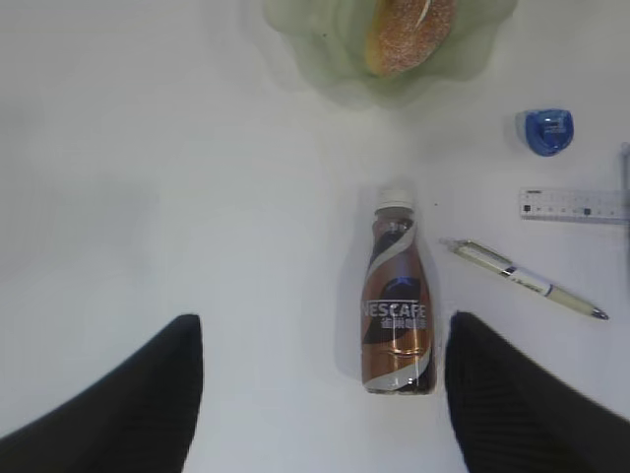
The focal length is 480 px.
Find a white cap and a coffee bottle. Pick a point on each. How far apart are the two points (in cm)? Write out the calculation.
White cap: pixel (392, 196), depth: about 40.8 cm
Coffee bottle: pixel (397, 317), depth: about 36.9 cm
Difference across the image: about 9.4 cm
Depth difference = 40.8 - 36.9 = 3.9 cm
Distance = sqrt(difference across the image^2 + depth difference^2) = sqrt(9.4^2 + 3.9^2) = 10.2 cm
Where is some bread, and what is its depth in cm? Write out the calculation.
Position in the image: (408, 30)
Edges: (367, 37), (445, 37)
Apparent span = 445 - 367 = 78 px
Actual span: about 6.9 cm
Distance = focal length * actual span / apparent span = 480 * 6.9 / 78 = 42.5 cm
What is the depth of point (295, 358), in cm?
42.3
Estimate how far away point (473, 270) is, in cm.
42.9
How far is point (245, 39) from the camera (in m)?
0.475
